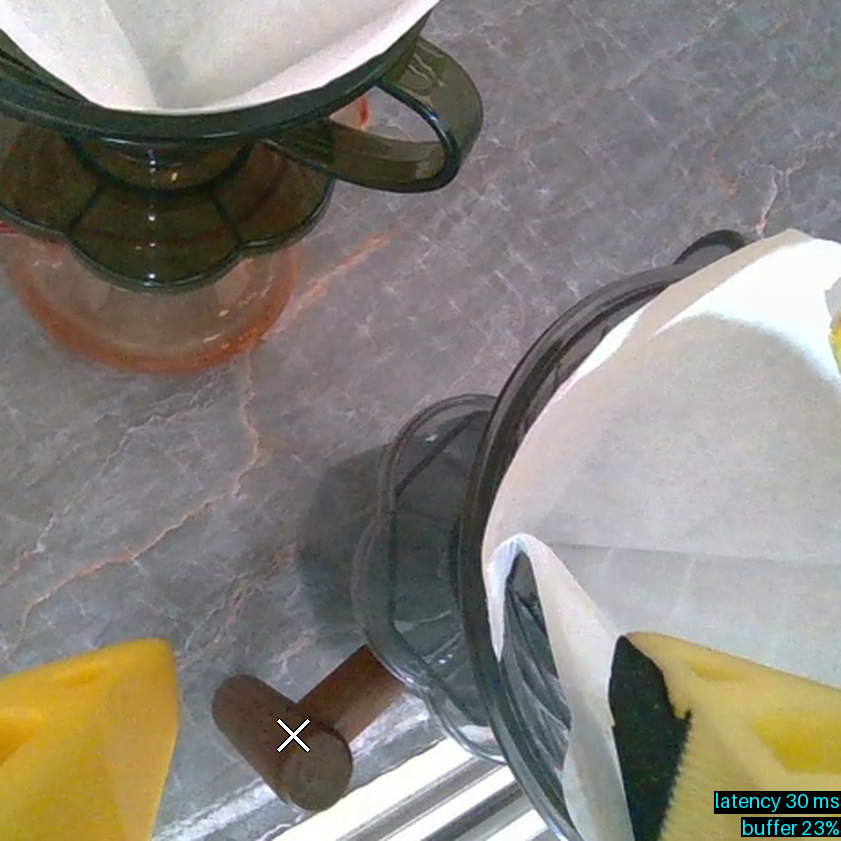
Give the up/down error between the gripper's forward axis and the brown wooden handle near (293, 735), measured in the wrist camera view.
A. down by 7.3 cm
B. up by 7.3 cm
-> A.
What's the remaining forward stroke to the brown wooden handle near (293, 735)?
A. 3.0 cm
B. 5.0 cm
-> B.
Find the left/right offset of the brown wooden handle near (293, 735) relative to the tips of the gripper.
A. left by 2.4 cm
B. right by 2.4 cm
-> A.
